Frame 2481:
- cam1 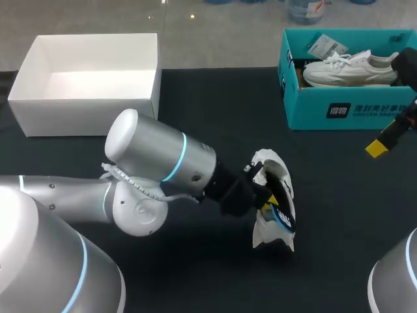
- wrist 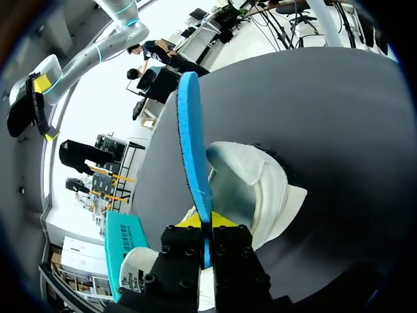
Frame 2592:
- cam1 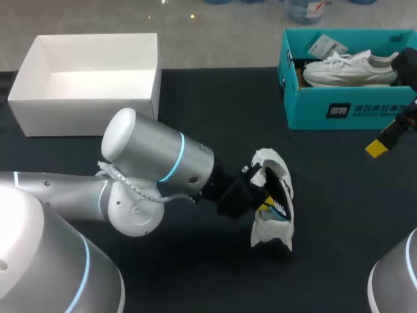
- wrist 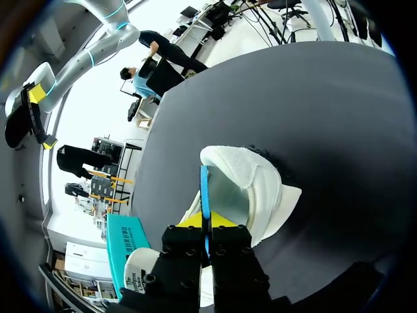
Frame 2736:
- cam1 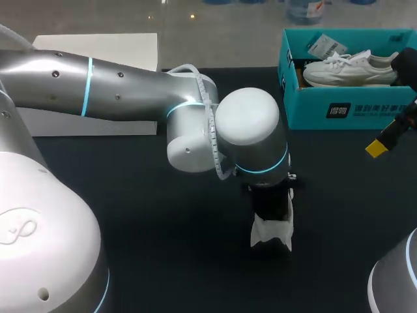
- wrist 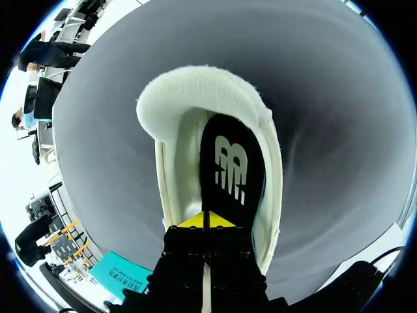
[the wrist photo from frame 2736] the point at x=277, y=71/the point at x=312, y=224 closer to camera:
the point at x=277, y=71
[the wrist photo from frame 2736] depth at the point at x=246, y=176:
0.10 meters
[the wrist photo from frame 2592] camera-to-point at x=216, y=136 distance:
0.28 meters
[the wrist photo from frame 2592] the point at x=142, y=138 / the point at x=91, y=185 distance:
1.50 meters
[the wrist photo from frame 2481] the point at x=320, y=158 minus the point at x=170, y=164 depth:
-0.30 meters
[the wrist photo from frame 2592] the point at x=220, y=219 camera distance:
0.10 meters
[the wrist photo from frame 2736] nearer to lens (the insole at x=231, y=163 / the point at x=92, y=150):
the insole at x=231, y=163
